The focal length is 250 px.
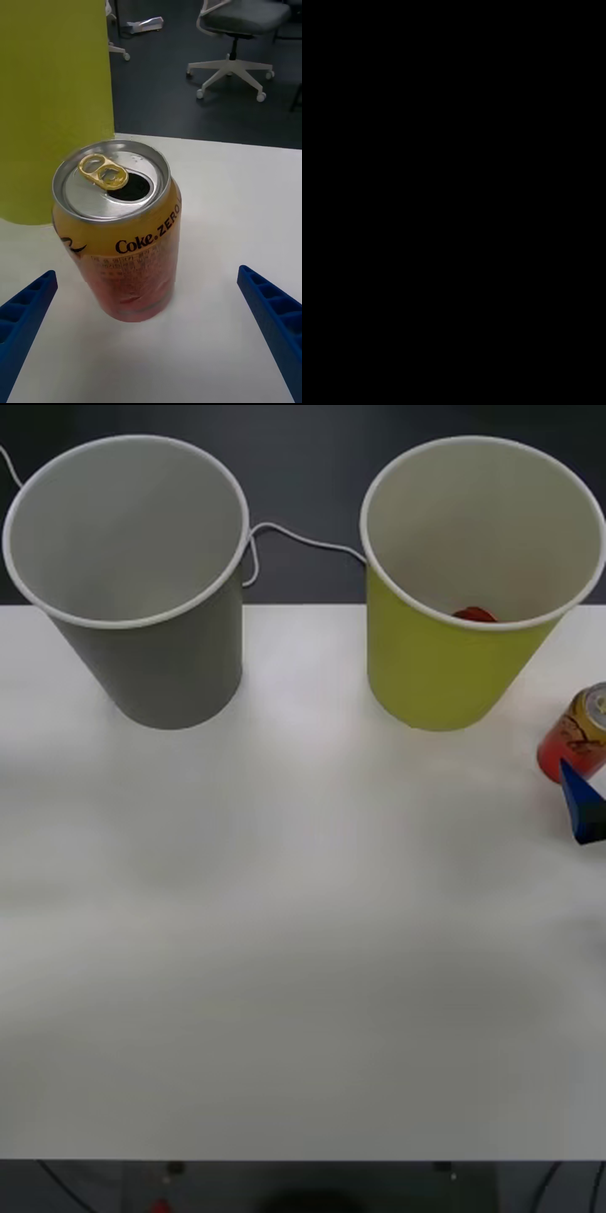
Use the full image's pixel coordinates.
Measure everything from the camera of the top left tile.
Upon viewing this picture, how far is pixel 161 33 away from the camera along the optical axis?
3.08 metres

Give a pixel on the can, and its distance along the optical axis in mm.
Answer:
(120, 232), 102 mm

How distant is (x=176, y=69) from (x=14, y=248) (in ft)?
8.15

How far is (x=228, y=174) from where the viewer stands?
294 millimetres

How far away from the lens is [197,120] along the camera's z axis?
5.614 feet

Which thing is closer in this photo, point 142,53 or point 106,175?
point 106,175

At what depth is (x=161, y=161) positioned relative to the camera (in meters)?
0.12

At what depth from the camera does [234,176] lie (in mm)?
290

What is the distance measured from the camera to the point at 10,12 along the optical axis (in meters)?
0.13

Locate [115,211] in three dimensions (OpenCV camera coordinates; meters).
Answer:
(-0.014, 0.003, 0.103)

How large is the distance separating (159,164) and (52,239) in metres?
0.17

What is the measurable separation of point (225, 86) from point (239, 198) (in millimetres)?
2080

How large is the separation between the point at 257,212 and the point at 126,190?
18.5 centimetres

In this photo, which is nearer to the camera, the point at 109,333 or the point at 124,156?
the point at 124,156

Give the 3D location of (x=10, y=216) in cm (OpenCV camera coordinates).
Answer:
(-14.2, 1.4, 25.3)

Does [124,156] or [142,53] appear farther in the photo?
[142,53]

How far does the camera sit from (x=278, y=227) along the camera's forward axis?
23.8 centimetres

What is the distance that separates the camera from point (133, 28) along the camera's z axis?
9.964 feet
